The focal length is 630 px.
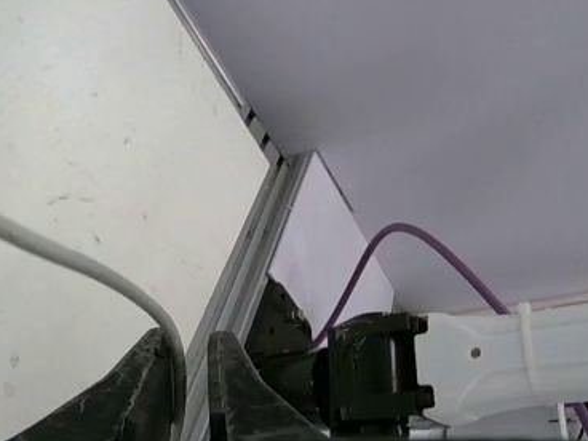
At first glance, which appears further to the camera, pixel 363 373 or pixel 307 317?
pixel 307 317

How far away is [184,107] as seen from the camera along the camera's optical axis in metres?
0.507

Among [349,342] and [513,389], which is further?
[349,342]

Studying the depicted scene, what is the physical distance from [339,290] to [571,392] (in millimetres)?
326

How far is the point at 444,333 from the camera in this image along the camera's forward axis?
40.2 centimetres

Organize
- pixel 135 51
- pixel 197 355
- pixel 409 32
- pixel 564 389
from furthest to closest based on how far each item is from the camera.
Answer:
1. pixel 409 32
2. pixel 135 51
3. pixel 564 389
4. pixel 197 355

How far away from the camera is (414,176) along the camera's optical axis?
694 millimetres

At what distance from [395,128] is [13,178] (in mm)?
415

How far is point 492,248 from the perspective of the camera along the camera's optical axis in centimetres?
73.4

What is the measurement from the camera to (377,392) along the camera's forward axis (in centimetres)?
40.7

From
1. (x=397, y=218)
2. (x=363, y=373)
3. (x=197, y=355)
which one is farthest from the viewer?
(x=397, y=218)

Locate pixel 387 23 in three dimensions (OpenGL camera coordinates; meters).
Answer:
(0.081, 0.175, -0.588)

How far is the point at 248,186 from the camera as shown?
1.850 ft

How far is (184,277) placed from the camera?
45.2 cm

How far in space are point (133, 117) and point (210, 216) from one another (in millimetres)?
101

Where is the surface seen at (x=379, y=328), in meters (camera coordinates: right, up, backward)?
(0.056, -0.072, -0.422)

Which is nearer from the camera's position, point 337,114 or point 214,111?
point 214,111

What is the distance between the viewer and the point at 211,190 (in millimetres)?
513

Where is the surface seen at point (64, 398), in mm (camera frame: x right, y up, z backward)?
(-128, -100, -332)

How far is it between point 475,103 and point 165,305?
364 mm

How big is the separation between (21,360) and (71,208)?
0.101 metres

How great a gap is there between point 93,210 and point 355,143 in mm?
355

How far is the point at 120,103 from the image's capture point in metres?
0.439
